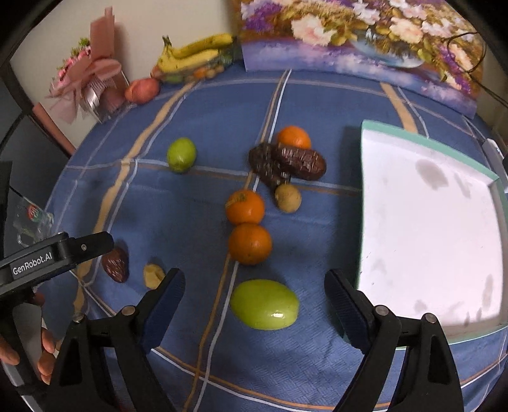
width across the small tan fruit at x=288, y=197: 2cm
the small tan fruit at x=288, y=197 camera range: 17cm
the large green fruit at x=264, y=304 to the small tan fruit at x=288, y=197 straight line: 9cm
